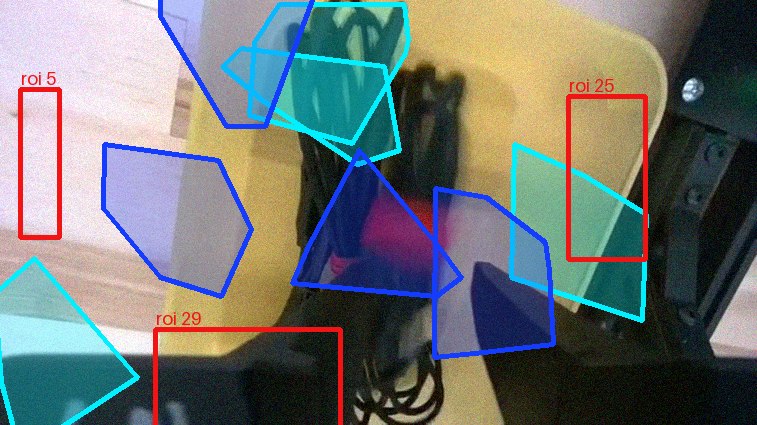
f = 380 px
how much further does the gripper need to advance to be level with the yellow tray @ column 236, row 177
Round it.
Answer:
About 6 centimetres
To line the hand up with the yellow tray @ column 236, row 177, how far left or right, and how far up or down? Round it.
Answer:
Left 7 centimetres; up 1 centimetre
